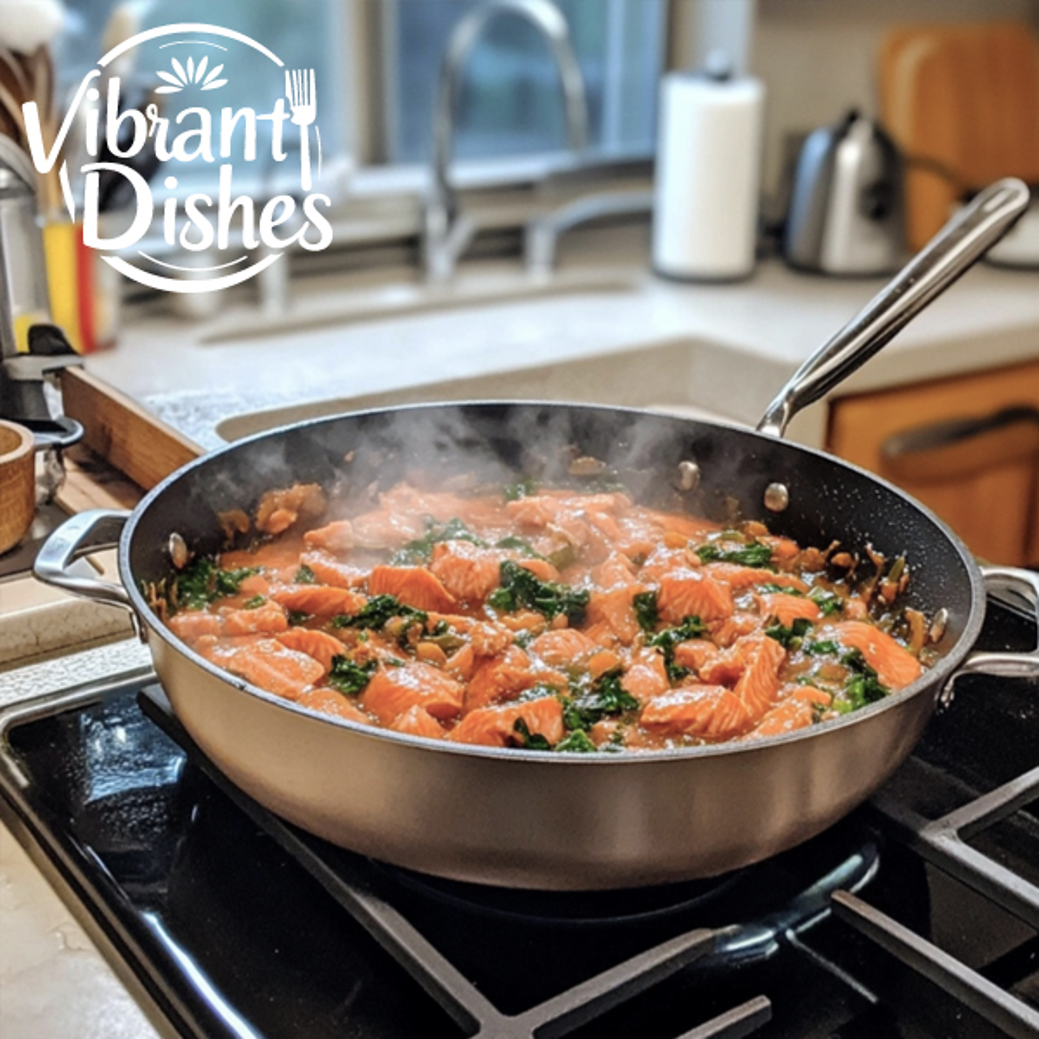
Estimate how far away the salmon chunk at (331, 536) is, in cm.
118.5
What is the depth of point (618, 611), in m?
1.061
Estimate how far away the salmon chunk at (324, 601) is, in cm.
105.6
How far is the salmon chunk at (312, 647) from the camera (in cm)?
97.3
